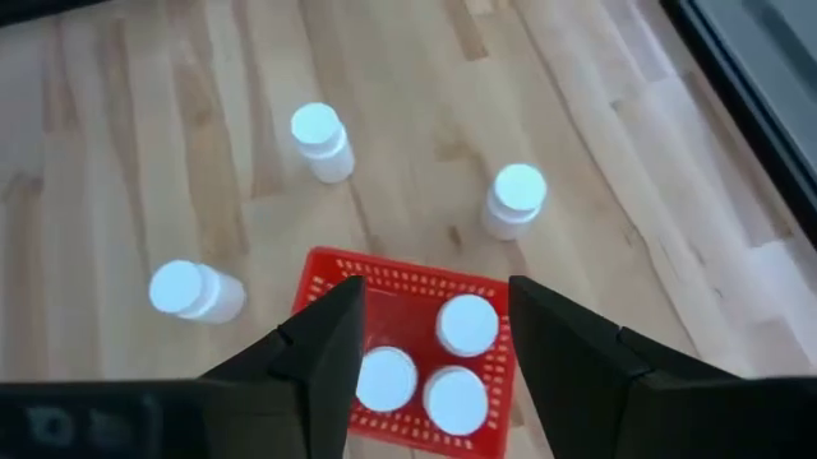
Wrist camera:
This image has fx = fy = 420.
> Where is the red basket at [410, 288] left-right relative to the gripper fingers, and how far (inches)? Leave out the unit. Positive means right.
-0.3
> Compute the depth of the red basket at [410, 288] in camera coordinates. (in inches) Leave out the unit.
12.1
